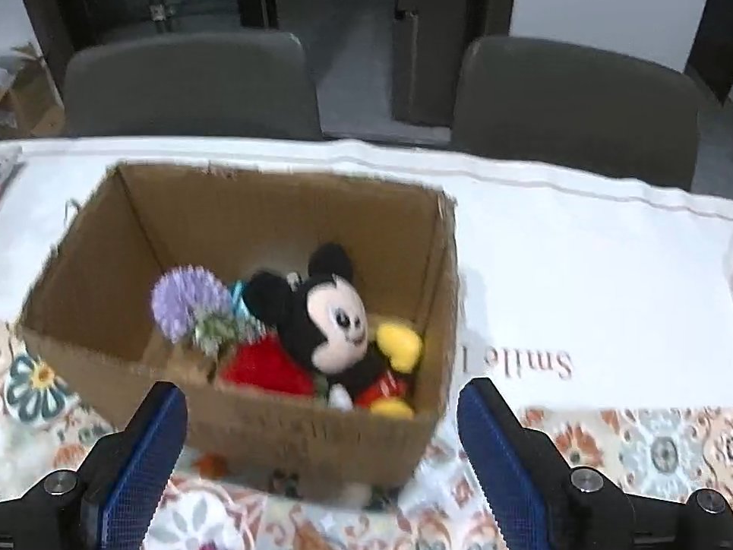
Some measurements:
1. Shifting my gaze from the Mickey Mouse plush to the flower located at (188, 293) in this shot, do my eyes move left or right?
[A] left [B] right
A
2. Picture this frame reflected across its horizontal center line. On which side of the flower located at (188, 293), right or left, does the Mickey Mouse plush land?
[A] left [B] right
B
